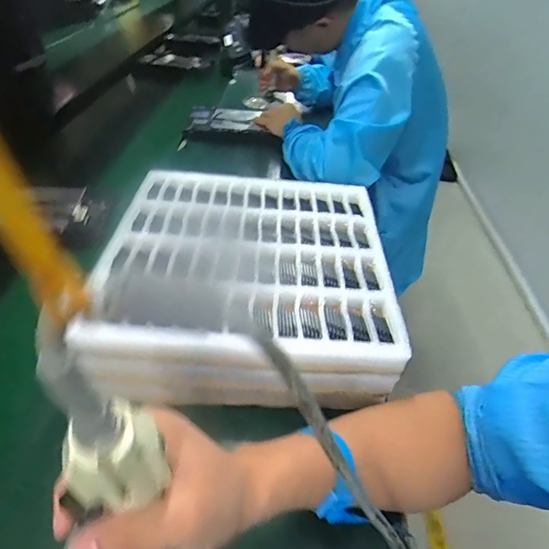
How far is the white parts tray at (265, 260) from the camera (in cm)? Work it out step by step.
Endpoints: (66, 332), (408, 332)
True size ≈ 44.5 cm
Apparent size = 408 - 66 = 342 px
Focal length ≈ 410 px
Depth = focal length * true size / apparent size = 410 * 44.5 / 342 = 53.3 cm
